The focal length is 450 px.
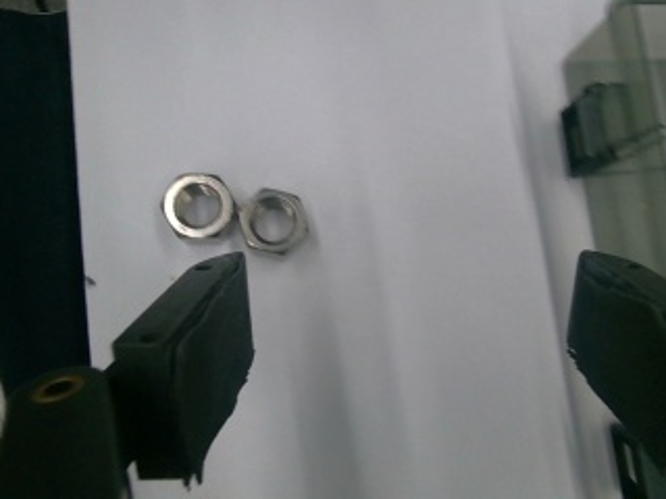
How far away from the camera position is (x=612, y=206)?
15.2 centimetres

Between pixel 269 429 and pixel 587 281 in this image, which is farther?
pixel 269 429

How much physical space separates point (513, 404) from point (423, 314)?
4.6 cm

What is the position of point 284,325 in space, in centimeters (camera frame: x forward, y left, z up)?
(15.5, 1.6, -2.6)

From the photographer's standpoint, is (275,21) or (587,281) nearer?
(587,281)

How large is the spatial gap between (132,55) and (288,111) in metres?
0.06

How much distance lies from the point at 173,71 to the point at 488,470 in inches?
7.01

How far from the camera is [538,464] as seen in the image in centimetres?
15.6

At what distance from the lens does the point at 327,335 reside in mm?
155

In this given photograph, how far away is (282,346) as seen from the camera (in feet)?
0.51

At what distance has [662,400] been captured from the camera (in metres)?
0.07

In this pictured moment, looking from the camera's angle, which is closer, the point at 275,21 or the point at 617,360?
the point at 617,360

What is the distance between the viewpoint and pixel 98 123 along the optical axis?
0.520 ft

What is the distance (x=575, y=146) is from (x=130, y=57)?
16.1cm

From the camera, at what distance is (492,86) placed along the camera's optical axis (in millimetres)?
172

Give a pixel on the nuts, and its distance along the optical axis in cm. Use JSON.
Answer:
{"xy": [217, 227], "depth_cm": 15.3}

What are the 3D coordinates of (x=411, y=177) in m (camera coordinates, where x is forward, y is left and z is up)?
(0.165, -0.029, 0.026)

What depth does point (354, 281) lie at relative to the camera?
0.519 feet
